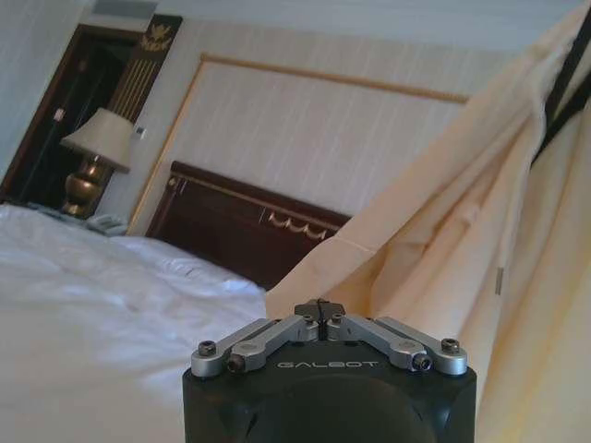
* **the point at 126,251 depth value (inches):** 59.7
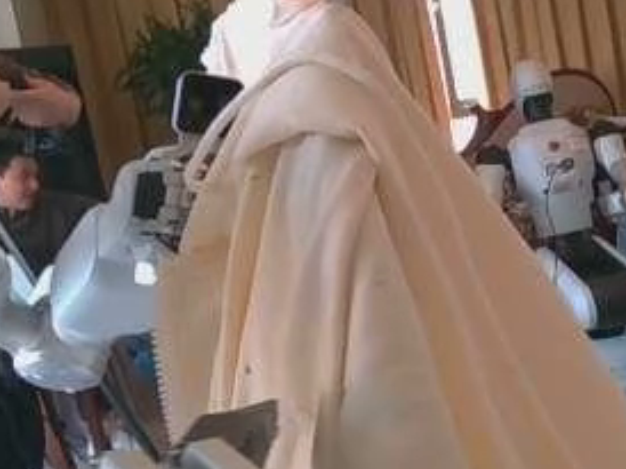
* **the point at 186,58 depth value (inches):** 187.2
